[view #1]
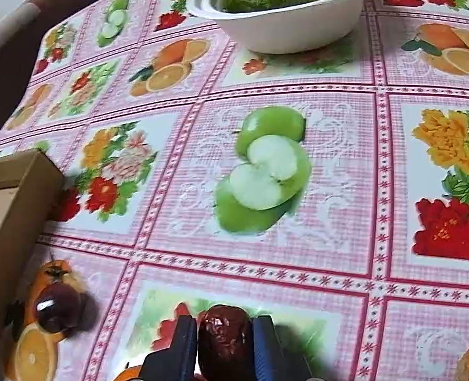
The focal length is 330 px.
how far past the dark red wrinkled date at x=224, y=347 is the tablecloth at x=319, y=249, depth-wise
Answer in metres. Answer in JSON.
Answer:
{"result_m": 0.028}
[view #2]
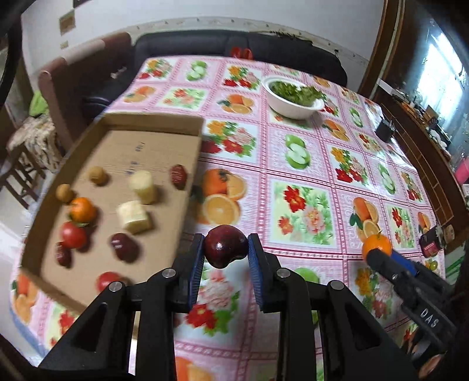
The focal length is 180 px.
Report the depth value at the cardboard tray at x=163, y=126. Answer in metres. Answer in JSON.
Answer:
{"result_m": 0.283}
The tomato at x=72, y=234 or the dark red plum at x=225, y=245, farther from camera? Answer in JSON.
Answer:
{"result": "tomato"}
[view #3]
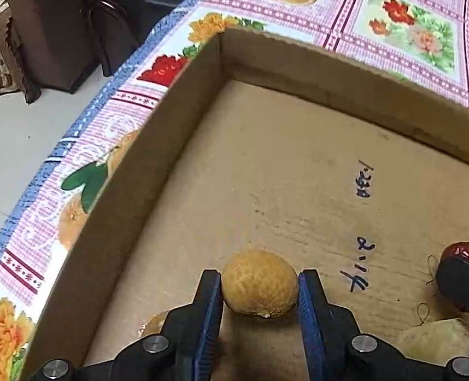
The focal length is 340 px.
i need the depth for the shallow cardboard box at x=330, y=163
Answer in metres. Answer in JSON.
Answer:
{"result_m": 0.177}
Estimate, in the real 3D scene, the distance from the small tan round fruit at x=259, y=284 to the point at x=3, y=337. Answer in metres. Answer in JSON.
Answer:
{"result_m": 0.135}
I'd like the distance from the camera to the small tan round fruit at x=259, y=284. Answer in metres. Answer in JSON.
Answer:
{"result_m": 0.111}
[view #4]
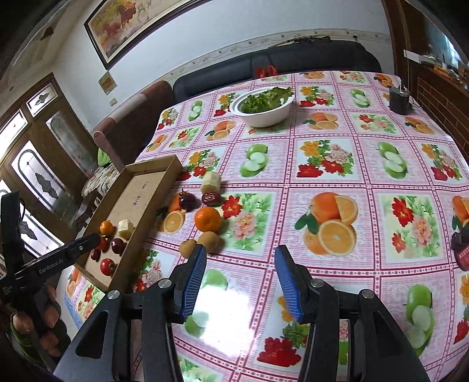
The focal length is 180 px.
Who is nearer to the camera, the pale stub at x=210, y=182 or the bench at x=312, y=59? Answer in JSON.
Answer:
{"result": "pale stub"}
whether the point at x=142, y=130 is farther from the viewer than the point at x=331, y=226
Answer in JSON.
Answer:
{"result": true}
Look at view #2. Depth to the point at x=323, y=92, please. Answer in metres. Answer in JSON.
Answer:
{"result_m": 0.430}
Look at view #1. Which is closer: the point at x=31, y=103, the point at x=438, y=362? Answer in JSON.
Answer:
{"result": "point at x=438, y=362"}
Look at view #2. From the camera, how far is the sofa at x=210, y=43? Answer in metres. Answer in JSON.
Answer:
{"result_m": 1.035}
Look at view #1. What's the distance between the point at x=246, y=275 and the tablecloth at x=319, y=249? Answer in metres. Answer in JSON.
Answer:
{"result_m": 0.034}
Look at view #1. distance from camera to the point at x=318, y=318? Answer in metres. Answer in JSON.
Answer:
{"result_m": 0.118}
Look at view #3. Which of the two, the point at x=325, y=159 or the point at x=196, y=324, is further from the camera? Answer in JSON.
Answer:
{"result": "point at x=325, y=159"}
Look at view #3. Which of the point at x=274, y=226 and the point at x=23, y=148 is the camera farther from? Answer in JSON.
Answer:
{"result": "point at x=23, y=148"}
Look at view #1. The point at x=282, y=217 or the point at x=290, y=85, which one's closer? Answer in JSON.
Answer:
{"result": "point at x=282, y=217"}
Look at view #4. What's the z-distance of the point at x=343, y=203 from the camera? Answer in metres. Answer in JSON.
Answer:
{"result_m": 0.206}
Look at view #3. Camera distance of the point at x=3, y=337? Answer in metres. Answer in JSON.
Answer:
{"result_m": 0.129}
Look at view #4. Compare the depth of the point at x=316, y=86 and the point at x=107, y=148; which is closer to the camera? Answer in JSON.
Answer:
{"result": "point at x=316, y=86"}
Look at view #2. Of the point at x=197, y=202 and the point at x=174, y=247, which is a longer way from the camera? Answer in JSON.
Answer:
{"result": "point at x=197, y=202"}
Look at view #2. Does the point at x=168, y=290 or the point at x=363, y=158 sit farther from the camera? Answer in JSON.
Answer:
{"result": "point at x=363, y=158"}
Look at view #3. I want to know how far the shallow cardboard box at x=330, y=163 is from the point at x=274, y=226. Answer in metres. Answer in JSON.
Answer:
{"result_m": 0.049}
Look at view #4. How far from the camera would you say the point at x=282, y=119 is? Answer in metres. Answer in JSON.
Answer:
{"result_m": 0.354}
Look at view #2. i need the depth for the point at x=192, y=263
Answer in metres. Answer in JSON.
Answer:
{"result_m": 0.089}
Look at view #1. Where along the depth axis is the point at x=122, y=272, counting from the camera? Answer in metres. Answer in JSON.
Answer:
{"result_m": 0.165}
